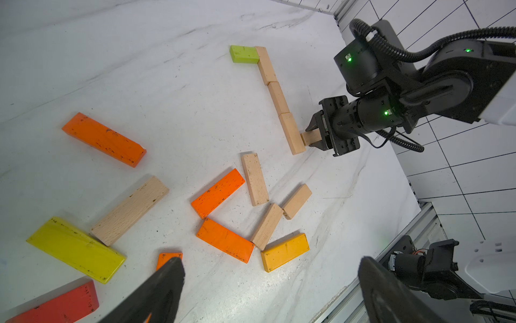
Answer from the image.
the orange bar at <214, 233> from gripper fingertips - 20.0 cm.
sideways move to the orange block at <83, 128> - Left 23.9 cm.
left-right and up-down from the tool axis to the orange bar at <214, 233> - Left 7.7 cm, down 12.5 cm.
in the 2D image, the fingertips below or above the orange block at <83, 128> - Below.
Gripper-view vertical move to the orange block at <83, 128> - Up.
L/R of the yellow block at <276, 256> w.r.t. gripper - Right.
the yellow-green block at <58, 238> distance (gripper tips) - 25.6 cm.
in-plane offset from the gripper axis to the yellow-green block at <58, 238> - Left 23.1 cm, down 7.4 cm.
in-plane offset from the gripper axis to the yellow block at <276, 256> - Right 2.0 cm, down 18.3 cm.
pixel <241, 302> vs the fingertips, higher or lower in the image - Lower.
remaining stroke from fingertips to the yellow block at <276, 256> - 14.3 cm.
